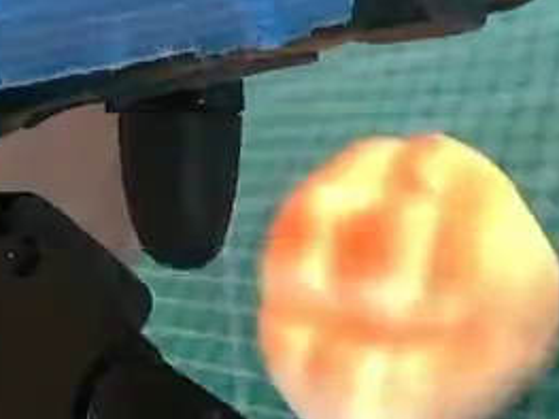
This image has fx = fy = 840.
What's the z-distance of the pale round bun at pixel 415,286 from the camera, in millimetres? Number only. 185
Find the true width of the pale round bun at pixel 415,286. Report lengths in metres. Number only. 0.073
